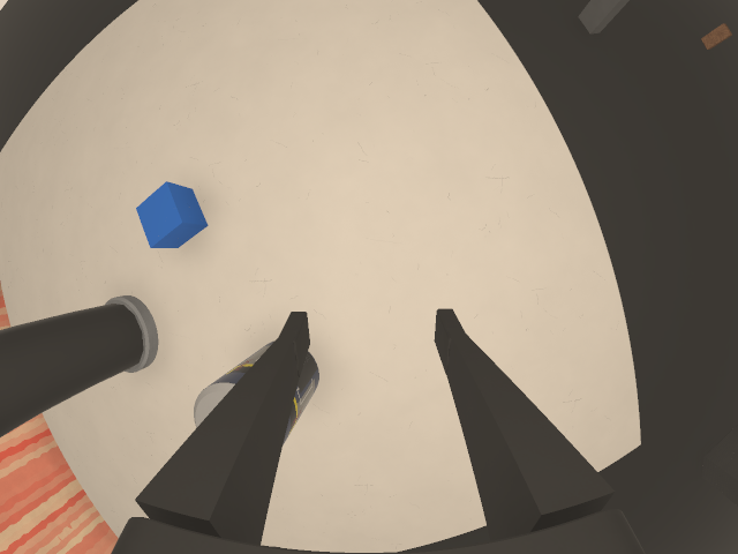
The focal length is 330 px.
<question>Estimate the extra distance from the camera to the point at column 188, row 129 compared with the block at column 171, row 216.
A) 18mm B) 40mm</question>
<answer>B)</answer>
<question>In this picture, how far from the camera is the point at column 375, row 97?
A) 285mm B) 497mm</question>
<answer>A)</answer>
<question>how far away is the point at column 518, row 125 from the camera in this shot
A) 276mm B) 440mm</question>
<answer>A)</answer>
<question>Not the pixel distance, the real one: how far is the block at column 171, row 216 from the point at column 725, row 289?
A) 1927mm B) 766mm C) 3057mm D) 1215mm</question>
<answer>A)</answer>
